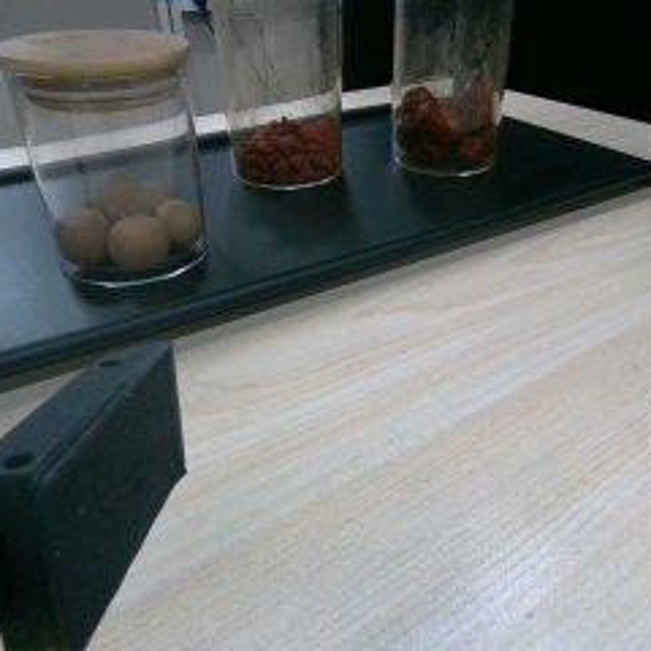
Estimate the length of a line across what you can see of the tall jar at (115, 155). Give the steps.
True span: about 6.0 cm
Opposite edges: (31, 164), (195, 148)
Span in pixels = sqrt((195 - 31)^2 + (164 - 148)^2) = 165 px
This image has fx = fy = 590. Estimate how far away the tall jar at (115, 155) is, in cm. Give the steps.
Depth = focal length * true span / span in pixels = 590 * 6.0 / 165 = 21.5 cm
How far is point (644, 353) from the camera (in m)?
0.22
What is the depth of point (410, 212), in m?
0.31
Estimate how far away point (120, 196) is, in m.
0.22
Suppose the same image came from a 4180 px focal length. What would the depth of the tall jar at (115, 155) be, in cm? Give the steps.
Depth = focal length * true span / span in pixels = 4180 * 6.0 / 165 = 152.0 cm
